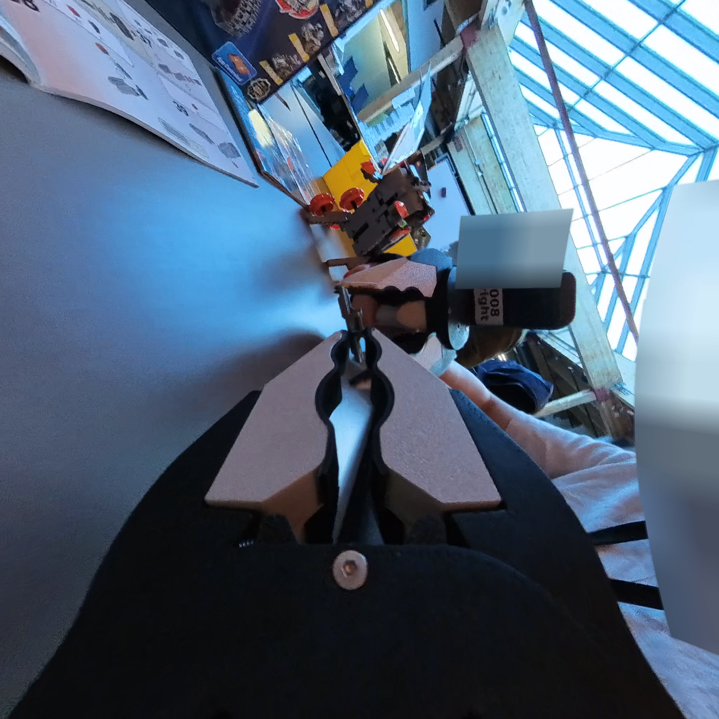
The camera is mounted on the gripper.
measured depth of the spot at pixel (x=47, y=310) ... 10.2 centimeters
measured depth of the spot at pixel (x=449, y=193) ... 371.1 centimeters
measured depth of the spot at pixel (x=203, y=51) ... 31.1 centimeters
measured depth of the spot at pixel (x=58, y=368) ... 9.9 centimeters
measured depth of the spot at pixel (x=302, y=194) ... 42.3 centimeters
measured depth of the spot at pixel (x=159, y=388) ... 12.6 centimeters
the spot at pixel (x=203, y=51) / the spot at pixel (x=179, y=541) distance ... 45.2 centimeters
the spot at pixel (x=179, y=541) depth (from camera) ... 5.8 centimeters
